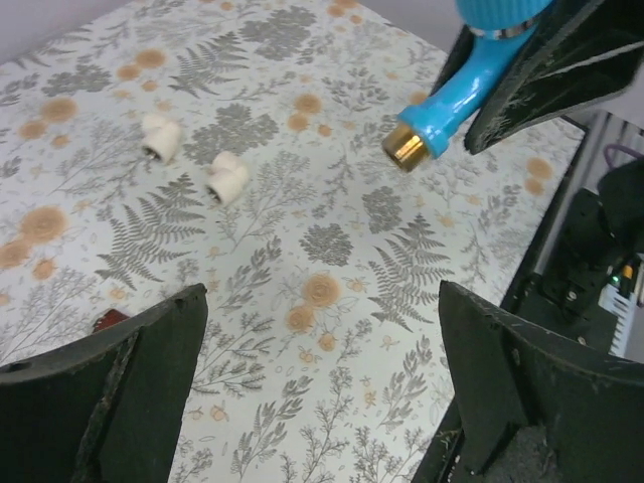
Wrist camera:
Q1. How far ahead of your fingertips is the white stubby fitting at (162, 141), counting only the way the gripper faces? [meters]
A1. 0.312

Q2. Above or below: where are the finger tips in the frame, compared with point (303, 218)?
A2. below

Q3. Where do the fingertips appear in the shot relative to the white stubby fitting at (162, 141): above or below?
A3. below

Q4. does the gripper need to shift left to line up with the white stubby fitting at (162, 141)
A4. yes

